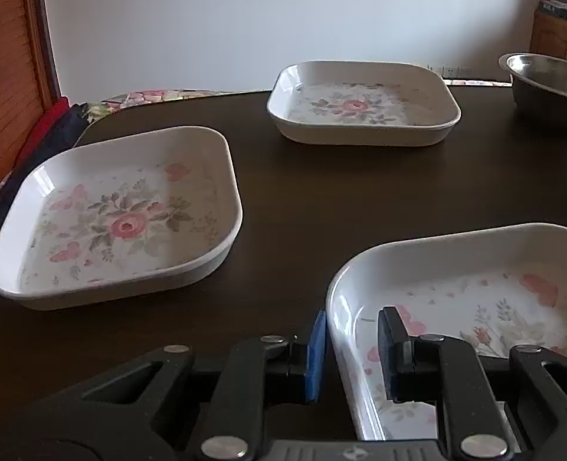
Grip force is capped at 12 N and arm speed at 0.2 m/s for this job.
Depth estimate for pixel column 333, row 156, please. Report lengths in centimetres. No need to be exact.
29cm
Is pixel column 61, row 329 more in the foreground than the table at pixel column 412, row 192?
Yes
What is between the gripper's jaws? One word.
Tray
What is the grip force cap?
The grip force is capped at 12 N.
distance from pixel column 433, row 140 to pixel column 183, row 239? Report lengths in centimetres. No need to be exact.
18cm
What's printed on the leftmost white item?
Pink flowers with greyish leaves
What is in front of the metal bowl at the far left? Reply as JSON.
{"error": "the metal bowl is at the far right, not the far left"}
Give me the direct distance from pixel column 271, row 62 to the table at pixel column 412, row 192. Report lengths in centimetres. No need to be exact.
182cm
